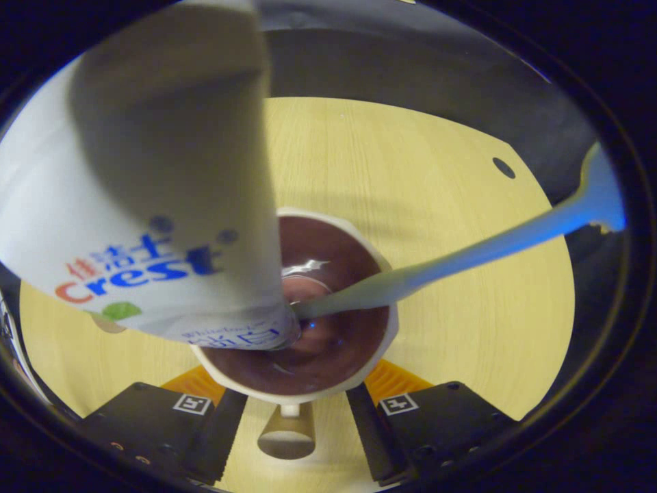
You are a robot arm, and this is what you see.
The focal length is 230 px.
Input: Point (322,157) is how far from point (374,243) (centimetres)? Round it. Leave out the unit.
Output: 13
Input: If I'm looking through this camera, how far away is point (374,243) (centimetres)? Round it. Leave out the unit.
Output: 19
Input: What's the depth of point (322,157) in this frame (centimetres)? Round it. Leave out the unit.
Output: 24
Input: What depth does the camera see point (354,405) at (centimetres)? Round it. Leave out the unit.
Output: 7
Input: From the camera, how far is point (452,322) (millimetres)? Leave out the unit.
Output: 166
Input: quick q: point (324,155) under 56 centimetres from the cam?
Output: yes
